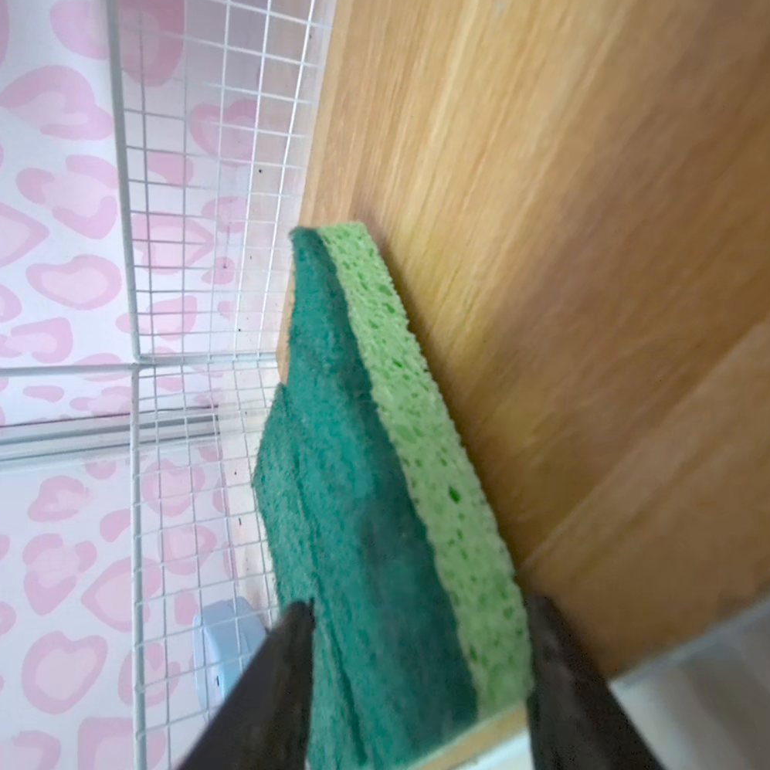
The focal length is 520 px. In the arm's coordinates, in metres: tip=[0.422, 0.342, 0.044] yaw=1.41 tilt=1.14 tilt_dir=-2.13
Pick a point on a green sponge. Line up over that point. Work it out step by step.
Green sponge: at (386, 545)
Spot straight below the gripper: (431, 625)
Offset right in the image ≈ -0.014 m
Offset up in the image ≈ 0.008 m
Image right, in the arm's axes = (cos(yaw), sin(yaw)) = (cos(1.41), sin(1.41)) = (0.160, 0.987)
Image up, in the arm's axes = (-sin(yaw), cos(yaw)) = (-0.987, 0.160)
Move = offset right · image right + offset up · image up = -0.014 · (0.160, 0.987) + 0.008 · (-0.987, 0.160) = (-0.010, -0.013) m
Target = tip + move = (0.422, 0.342) + (-0.010, -0.013) = (0.412, 0.329) m
Length of the move = √((-0.010)² + (-0.013)²) = 0.016 m
Lined up before the move (within 0.02 m)? 0.016 < 0.02, so yes
